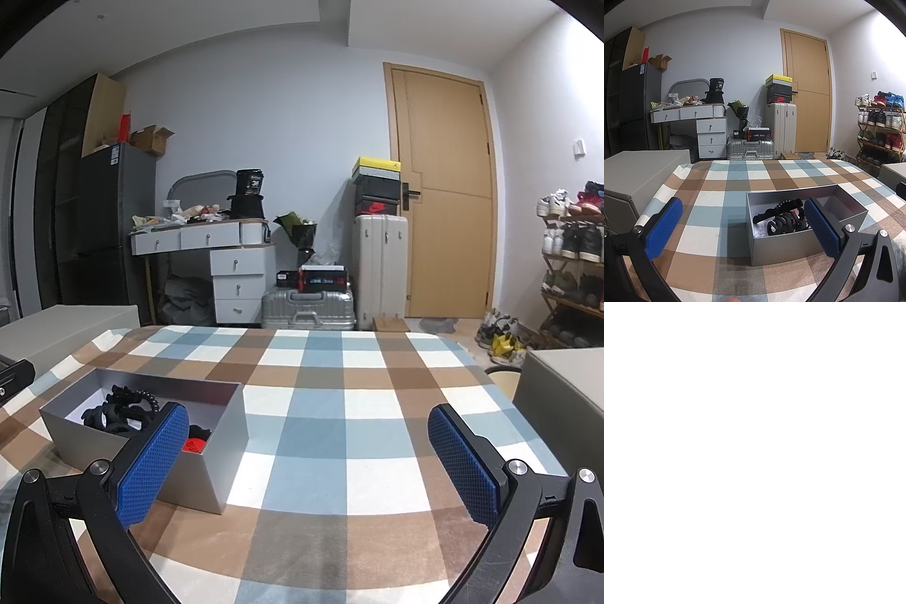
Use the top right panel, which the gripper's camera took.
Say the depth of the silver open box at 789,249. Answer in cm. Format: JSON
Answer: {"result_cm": 14.1}
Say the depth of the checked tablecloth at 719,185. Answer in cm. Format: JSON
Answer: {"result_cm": 36.2}
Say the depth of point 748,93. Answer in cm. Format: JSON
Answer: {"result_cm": 196.2}
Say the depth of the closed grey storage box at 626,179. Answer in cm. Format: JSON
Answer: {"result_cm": 25.2}
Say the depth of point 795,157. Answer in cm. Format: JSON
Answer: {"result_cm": 150.9}
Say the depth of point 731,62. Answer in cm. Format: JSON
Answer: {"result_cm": 179.3}
